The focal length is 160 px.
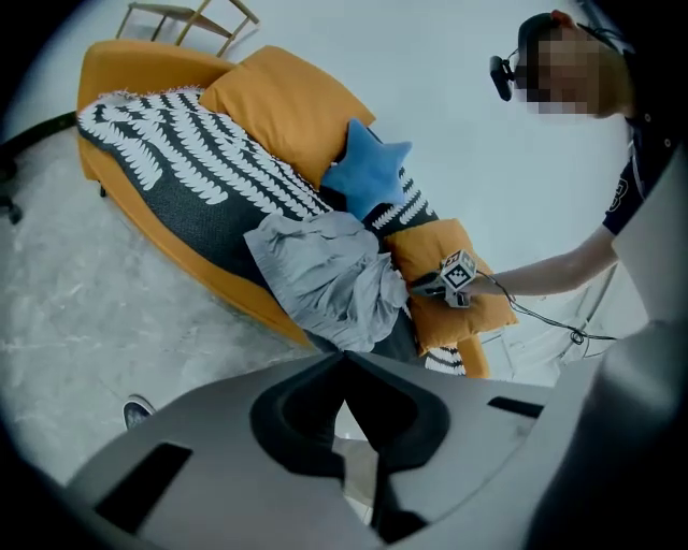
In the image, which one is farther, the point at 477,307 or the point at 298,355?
the point at 298,355

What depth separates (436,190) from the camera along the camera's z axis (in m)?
0.72

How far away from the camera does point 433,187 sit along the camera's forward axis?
0.71 metres

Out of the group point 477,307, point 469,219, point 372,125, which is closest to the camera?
point 477,307

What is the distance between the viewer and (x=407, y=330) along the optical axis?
0.49 metres

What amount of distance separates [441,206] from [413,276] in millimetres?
483

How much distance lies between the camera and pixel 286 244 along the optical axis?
0.900 feet

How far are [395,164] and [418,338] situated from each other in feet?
2.04

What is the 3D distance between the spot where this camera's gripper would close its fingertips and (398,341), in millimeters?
388

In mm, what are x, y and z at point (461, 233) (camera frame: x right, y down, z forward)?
(534, -171, 627)

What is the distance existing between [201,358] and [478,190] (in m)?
1.38

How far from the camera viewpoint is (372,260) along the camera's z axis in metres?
0.48

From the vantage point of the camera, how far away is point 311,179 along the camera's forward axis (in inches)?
19.34

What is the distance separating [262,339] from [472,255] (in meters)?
0.87

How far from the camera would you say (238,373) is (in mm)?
421

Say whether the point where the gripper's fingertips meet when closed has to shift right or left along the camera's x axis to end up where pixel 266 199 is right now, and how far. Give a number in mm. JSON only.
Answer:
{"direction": "left", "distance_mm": 170}

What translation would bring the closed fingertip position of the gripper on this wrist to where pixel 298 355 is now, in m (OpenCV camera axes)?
(-0.187, 0.286, 0.495)

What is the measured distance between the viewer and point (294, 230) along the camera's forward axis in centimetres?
29.8

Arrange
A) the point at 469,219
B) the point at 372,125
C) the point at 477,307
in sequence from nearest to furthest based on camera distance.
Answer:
1. the point at 477,307
2. the point at 372,125
3. the point at 469,219

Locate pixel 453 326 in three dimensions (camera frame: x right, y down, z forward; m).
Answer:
(0.351, 0.174, 0.447)

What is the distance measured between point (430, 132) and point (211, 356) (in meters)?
1.21

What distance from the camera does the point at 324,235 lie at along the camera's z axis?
380 mm

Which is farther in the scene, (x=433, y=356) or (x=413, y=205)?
(x=413, y=205)

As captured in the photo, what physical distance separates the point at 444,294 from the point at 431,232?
30.6cm

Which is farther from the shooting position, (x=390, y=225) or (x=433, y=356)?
(x=390, y=225)

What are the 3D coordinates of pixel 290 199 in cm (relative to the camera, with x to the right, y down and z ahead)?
(-12.7, -17.8, 37.2)

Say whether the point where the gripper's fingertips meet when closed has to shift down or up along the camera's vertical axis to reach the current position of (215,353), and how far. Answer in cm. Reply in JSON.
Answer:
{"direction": "down", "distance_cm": 20.6}
